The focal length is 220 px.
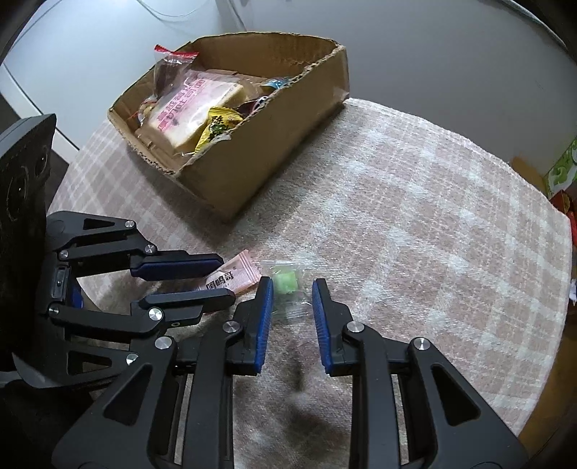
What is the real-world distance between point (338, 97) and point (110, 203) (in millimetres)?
271

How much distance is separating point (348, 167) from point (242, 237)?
0.091 meters

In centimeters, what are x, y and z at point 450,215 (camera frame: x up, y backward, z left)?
(0.8, -12.5, -11.2)

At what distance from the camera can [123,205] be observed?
0.629 ft

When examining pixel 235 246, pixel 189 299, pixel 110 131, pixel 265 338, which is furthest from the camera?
pixel 110 131

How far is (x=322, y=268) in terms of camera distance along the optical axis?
0.429ft

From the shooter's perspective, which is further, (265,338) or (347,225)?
(347,225)

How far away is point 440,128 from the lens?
155 millimetres

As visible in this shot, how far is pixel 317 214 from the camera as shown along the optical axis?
0.145 meters

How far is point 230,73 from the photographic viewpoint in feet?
0.780

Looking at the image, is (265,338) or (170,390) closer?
(170,390)

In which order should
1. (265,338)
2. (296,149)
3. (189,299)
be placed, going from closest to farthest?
(265,338) → (189,299) → (296,149)

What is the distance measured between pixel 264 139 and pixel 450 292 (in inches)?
5.83

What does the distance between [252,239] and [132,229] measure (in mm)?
83

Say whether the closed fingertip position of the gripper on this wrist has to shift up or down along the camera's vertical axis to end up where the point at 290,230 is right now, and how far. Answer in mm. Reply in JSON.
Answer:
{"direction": "up", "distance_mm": 35}

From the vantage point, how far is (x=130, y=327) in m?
0.077

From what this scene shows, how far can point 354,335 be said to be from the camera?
7.3 centimetres

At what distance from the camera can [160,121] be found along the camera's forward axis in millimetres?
170

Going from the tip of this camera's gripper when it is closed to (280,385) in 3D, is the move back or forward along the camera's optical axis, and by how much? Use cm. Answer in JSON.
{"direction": "back", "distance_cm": 2.3}

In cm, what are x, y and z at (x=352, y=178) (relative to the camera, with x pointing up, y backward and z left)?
(3.5, -15.1, -4.4)

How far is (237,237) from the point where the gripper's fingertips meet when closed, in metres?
0.051

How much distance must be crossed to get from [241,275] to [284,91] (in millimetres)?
112

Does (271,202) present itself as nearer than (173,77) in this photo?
Yes

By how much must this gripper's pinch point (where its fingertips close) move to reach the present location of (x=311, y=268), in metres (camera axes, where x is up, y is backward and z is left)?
(0.012, -0.003, -0.012)

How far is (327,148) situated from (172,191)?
0.457 ft

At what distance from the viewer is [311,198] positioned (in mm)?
151

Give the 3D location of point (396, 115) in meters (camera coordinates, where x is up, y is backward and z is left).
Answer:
(0.103, -0.168, -0.097)
